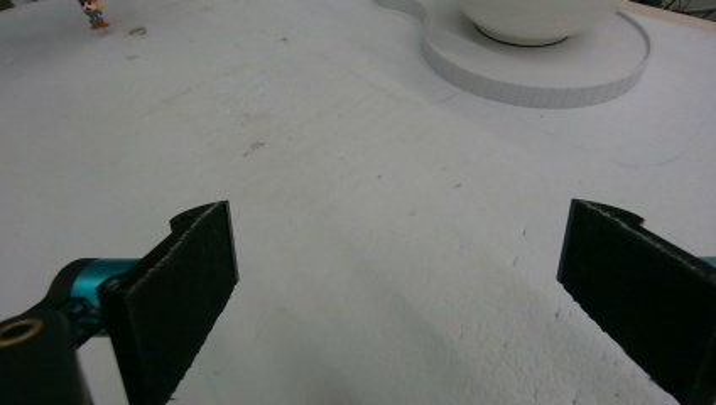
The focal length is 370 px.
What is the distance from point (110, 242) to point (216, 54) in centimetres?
19.6

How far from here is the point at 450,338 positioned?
14.7cm

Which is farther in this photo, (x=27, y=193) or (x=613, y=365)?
(x=27, y=193)

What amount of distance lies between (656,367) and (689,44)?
333 mm

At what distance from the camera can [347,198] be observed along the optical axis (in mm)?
199

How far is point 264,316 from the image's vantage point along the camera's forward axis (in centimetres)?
15.7

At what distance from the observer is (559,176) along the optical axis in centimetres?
20.1

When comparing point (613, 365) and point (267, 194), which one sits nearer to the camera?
point (613, 365)

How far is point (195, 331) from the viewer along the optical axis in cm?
7.5

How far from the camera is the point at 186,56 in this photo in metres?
0.318

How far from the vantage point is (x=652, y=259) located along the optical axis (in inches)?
2.72

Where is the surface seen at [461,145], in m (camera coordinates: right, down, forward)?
(0.063, -0.034, 0.221)

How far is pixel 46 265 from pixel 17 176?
8.7 cm

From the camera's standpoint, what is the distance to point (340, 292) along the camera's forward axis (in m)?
0.163

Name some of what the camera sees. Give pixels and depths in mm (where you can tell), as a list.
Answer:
- bowl (541, 17): 236 mm
- charm (93, 14)

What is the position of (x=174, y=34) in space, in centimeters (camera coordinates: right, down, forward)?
(-17.4, -16.0, 34.8)

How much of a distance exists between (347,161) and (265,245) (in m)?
0.070
